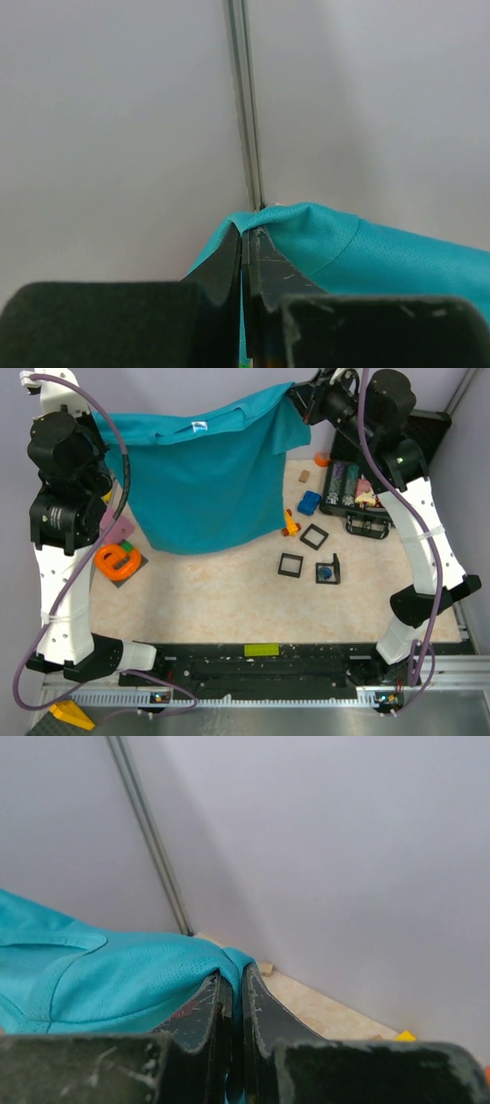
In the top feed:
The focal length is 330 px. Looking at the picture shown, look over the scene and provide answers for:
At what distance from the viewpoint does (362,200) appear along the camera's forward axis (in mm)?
737

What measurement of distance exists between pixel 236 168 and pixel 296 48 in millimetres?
292

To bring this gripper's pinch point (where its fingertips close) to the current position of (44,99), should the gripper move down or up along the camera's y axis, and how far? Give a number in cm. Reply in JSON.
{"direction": "up", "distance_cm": 10.1}

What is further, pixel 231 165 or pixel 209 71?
pixel 231 165

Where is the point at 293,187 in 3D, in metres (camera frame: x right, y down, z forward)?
(0.118, 0.008, 0.815)

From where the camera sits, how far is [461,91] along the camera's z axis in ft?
1.61

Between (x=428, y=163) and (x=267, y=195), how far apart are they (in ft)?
1.32

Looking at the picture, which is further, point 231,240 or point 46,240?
point 46,240

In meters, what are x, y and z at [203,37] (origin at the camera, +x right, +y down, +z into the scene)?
(-0.064, -0.225, 0.509)

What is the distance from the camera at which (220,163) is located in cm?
67.3

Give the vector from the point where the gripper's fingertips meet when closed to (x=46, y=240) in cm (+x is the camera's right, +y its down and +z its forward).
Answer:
(-22.1, 4.3, 21.5)

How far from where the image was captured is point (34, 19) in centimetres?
28.9

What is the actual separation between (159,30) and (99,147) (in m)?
0.17

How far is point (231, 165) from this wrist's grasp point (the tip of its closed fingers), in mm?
580

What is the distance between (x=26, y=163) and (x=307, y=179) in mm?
579

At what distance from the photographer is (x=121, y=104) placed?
40.4cm

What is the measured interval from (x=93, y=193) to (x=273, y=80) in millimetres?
391

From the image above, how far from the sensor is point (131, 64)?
15.71 inches

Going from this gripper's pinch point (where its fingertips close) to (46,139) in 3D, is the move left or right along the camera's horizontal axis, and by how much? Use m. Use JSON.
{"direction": "left", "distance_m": 0.201}

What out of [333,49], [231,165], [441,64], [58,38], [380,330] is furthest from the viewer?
[231,165]

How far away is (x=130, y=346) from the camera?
31 mm

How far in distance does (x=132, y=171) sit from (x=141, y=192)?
0.04 metres

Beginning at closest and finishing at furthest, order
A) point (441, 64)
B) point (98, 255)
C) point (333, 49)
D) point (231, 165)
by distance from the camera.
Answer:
point (98, 255)
point (441, 64)
point (333, 49)
point (231, 165)

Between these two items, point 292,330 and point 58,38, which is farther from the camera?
point 58,38

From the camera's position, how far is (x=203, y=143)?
59.5 centimetres

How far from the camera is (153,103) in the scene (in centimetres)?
45.5

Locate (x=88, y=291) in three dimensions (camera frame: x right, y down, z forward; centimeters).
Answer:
(-1.6, 1.1, 3.5)
